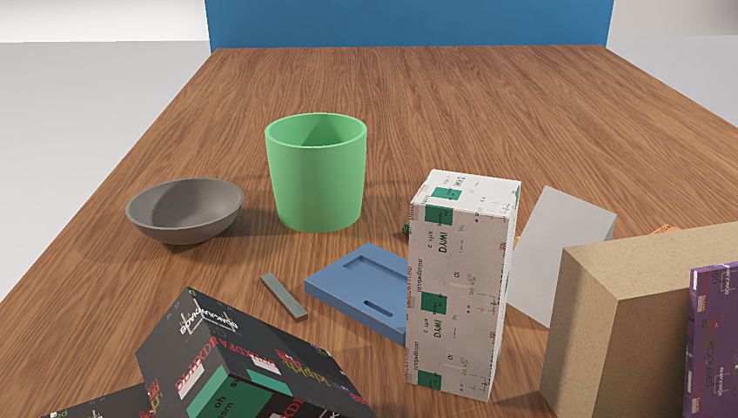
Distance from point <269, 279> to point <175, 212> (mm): 147
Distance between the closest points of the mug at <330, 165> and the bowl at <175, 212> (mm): 26
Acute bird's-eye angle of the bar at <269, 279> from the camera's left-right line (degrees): 57
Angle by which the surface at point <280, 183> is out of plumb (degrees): 5
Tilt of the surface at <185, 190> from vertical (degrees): 29
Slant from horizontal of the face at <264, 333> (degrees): 45
